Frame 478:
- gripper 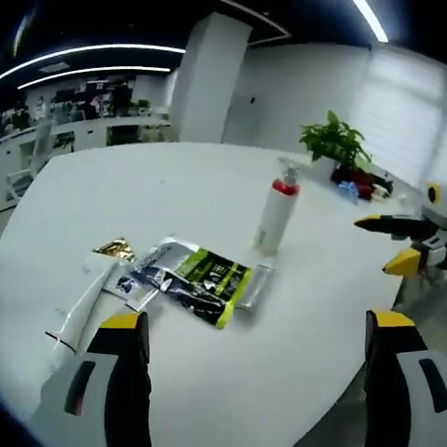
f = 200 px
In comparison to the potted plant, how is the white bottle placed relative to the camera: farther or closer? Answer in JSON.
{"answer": "closer"}
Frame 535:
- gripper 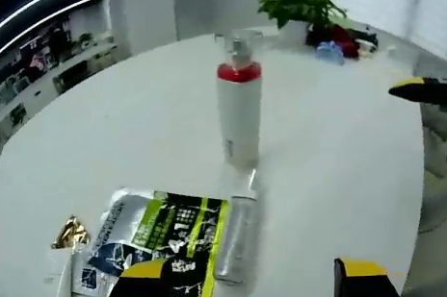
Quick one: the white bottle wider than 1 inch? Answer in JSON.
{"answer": true}
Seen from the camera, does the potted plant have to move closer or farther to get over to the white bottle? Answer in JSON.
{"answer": "closer"}
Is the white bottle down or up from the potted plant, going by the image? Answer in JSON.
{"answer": "down"}
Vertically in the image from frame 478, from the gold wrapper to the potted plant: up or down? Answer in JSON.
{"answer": "up"}
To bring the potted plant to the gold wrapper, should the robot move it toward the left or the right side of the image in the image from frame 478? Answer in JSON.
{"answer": "left"}
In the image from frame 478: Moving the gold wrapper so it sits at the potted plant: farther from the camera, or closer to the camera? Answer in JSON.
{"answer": "farther"}
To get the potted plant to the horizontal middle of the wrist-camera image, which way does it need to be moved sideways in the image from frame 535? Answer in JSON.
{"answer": "left"}
